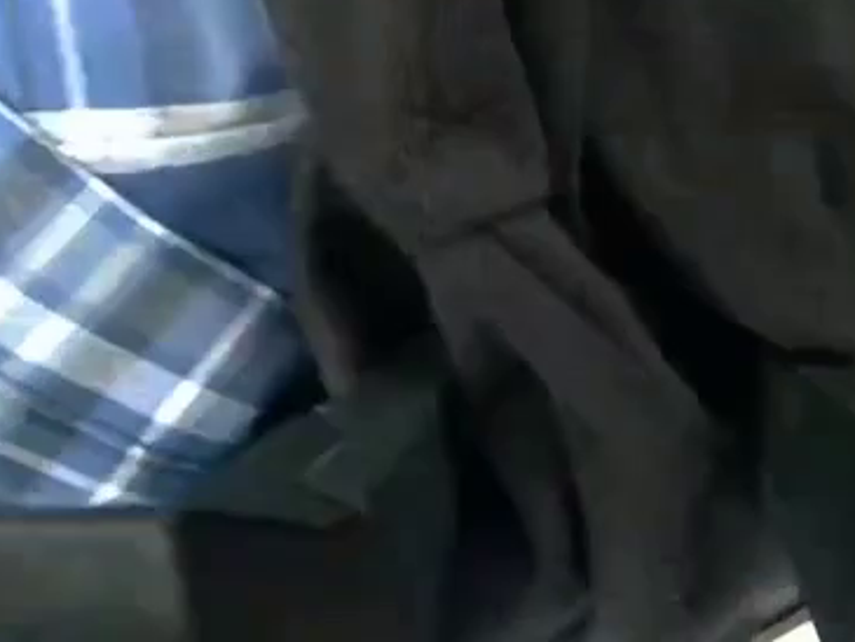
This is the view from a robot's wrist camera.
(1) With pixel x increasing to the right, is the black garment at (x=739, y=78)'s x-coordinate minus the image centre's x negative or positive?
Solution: positive
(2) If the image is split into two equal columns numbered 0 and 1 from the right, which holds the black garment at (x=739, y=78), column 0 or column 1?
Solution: column 0
